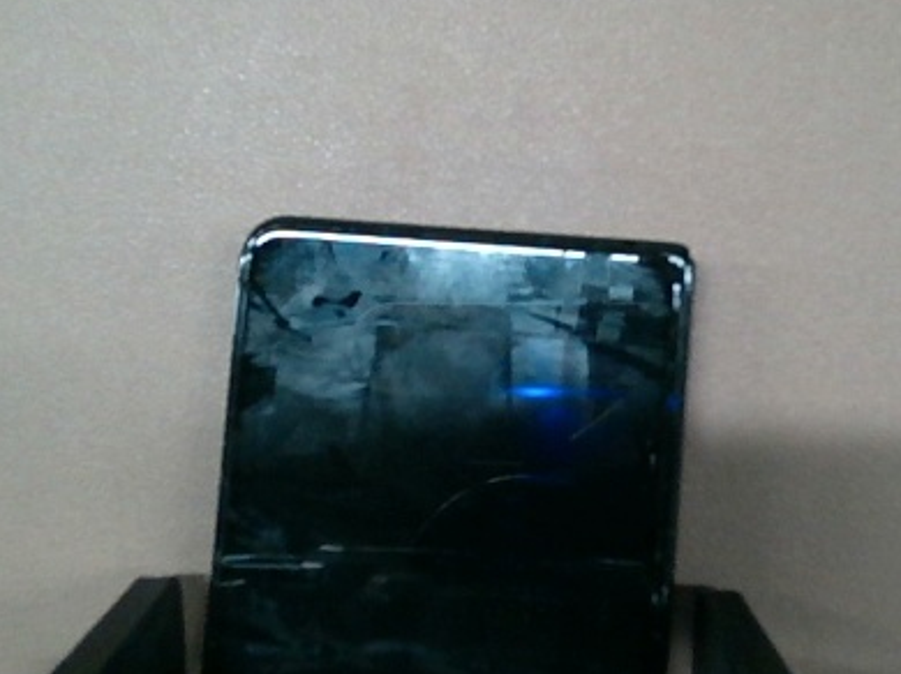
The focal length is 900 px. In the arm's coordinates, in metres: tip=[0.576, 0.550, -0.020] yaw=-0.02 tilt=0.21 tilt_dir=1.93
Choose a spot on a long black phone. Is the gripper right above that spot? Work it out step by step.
Long black phone: pixel (456, 513)
Going straight down, the gripper lands at: (445, 608)
Offset right in the image ≈ 0.006 m
Offset up in the image ≈ 0.022 m
Image right, in the arm's axes = (cos(yaw), sin(yaw)) = (cos(-0.02), sin(-0.02)) = (1.000, -0.020)
Image up, in the arm's axes = (-sin(yaw), cos(yaw)) = (0.020, 1.000)
Move = offset right × image right + offset up × image up = 0.006 × (1.000, -0.020) + 0.022 × (0.020, 1.000) = (0.006, 0.022) m
Target = tip + move = (0.576, 0.550) + (0.006, 0.022) = (0.582, 0.572) m
Length of the move = √(0.006² + 0.022²) = 0.023 m
Lined up (within 0.02 m)? 0.023 ≥ 0.02, so no
